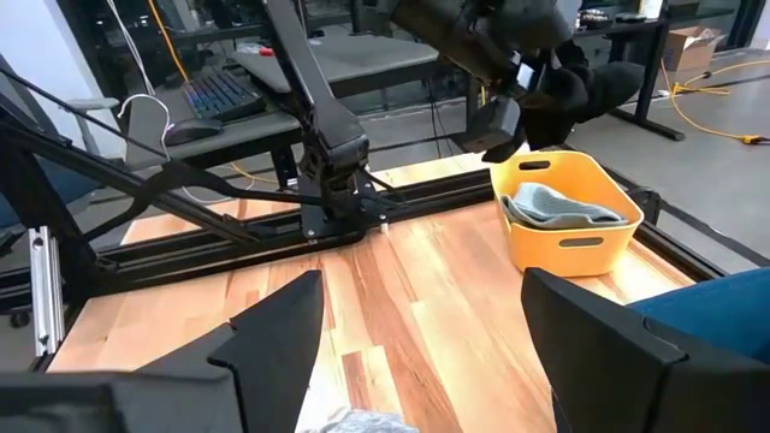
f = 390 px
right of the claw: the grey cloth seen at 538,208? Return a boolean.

True

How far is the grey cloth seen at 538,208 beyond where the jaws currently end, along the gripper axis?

38.3 cm.

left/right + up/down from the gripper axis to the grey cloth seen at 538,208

17.6 cm to the right and 11.2 cm down.

